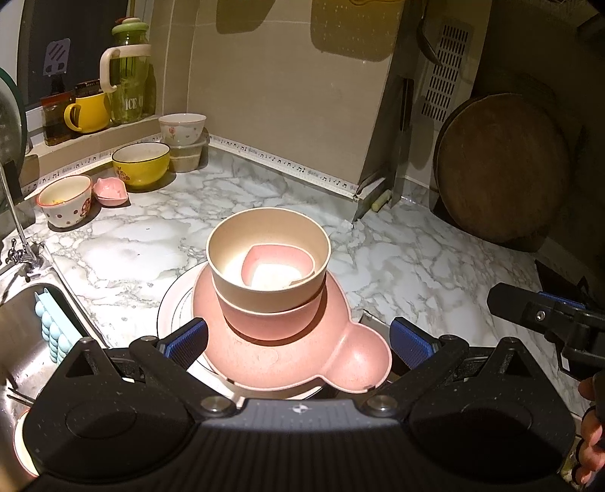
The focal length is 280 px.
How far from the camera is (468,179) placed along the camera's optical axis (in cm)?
55.3

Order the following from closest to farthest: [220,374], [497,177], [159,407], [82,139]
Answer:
[159,407]
[220,374]
[82,139]
[497,177]

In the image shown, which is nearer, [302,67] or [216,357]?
[216,357]

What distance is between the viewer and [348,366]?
25.0 cm

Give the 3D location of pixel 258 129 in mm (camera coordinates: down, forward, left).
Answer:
(-263, 564, 89)

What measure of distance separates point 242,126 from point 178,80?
0.227 meters

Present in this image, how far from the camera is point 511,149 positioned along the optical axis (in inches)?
18.63

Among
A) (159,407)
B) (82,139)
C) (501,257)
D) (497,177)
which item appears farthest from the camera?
(501,257)

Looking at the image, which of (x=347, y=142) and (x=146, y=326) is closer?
(x=146, y=326)

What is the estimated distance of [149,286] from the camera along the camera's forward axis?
13.22 inches

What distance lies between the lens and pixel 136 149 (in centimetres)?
53.7

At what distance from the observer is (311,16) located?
0.381 meters

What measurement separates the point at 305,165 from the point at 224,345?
0.397m

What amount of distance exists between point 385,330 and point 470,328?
15.4cm

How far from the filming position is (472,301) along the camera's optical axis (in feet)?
1.390

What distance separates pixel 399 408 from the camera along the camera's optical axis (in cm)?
5.7

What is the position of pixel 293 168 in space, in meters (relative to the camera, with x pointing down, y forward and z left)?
(-0.171, 0.561, 0.012)

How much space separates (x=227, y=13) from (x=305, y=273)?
0.594 meters

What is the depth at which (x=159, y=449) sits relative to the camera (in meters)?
0.041

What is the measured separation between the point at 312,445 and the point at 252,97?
0.612 metres

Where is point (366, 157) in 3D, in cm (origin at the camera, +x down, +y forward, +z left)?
(-17.0, 48.0, -12.0)

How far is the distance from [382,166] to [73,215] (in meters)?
0.638
